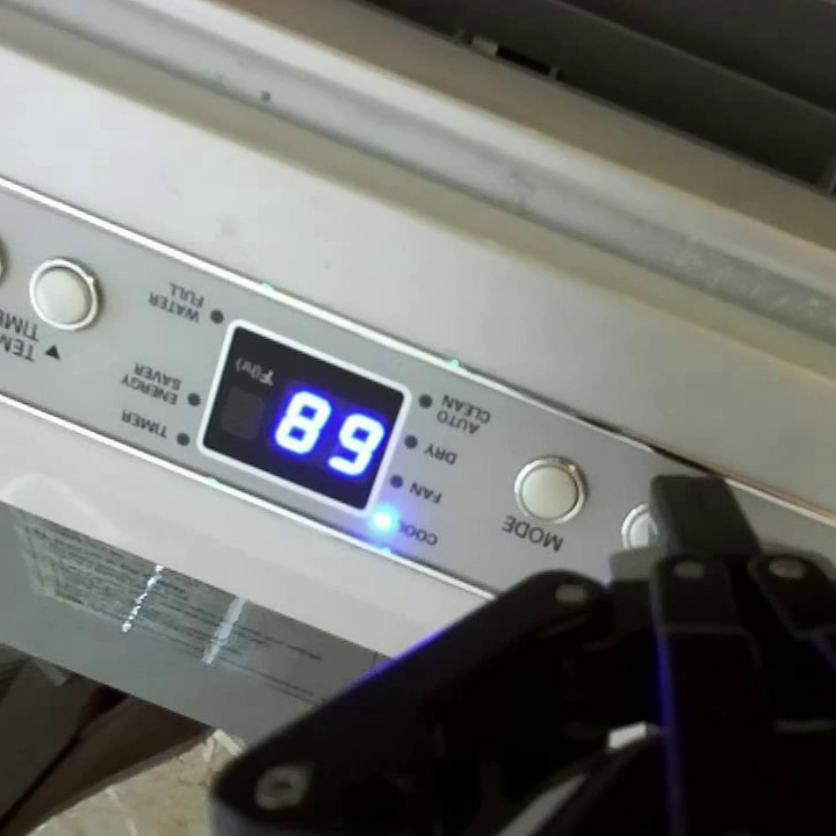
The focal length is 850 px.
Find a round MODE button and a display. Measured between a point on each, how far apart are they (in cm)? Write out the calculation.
Round MODE button: at (549, 480), depth ≈ 18.7 cm
Display: at (301, 410), depth ≈ 18.9 cm
Difference in the image plane ≈ 5.7 cm
Depth difference = 18.9 − 18.7 = 0.2 cm
Straight-line distance = √(difference in the image plane² + depth difference²) = √(5.7² + 0.2²) = 5.7 cm
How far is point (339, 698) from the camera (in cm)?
9.9
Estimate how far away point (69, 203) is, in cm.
18.2
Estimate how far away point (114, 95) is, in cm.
17.6
